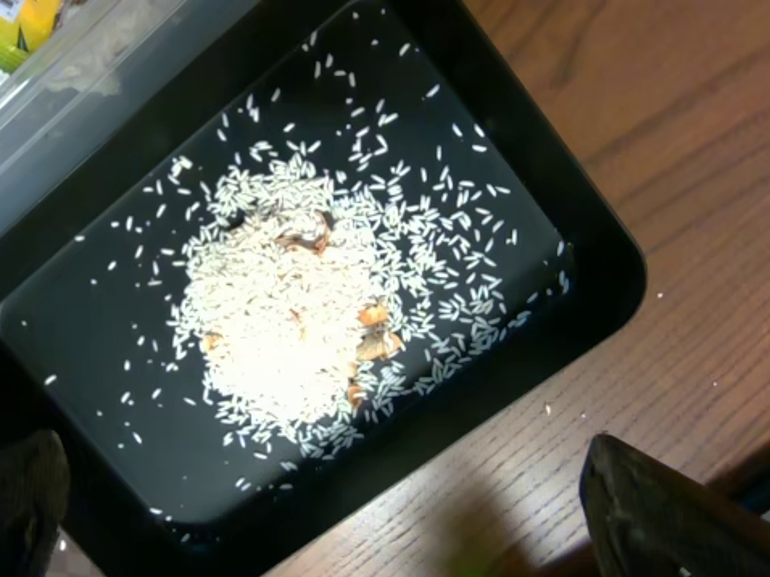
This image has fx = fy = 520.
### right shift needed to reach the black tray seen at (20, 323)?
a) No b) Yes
a) No

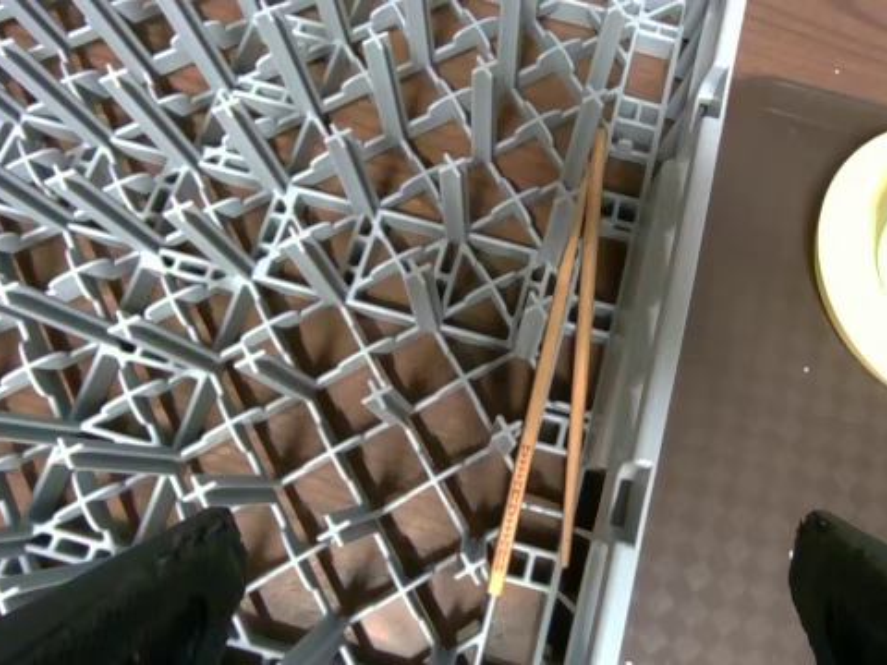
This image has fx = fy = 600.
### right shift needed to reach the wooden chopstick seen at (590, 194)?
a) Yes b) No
a) Yes

